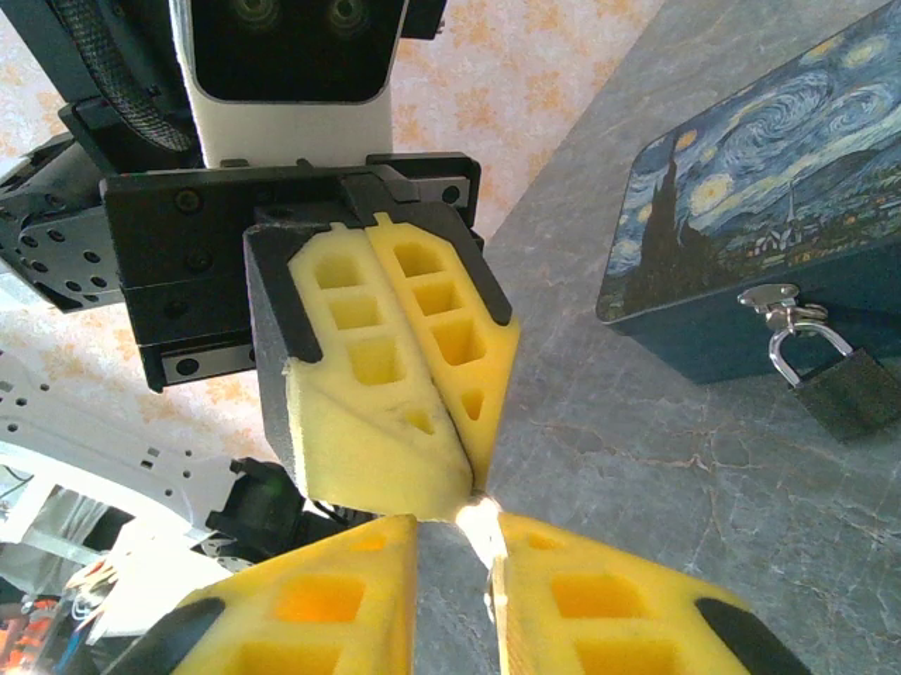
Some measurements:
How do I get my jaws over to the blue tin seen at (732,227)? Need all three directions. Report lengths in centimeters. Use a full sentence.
To bring the fingertips to the blue tin seen at (732,227), the gripper must move 11.8 cm to the right, 1.1 cm up and 16.2 cm forward.

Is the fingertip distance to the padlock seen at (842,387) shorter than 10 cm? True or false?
False

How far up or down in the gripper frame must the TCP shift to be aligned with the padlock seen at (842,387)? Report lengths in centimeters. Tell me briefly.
Move 4.1 cm down.

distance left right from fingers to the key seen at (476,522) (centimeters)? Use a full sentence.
I need to move sideways to line up with the key seen at (476,522), and the move is 0.3 cm to the right.

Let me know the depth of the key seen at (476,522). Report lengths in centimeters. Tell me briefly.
The depth of the key seen at (476,522) is 9.8 cm.

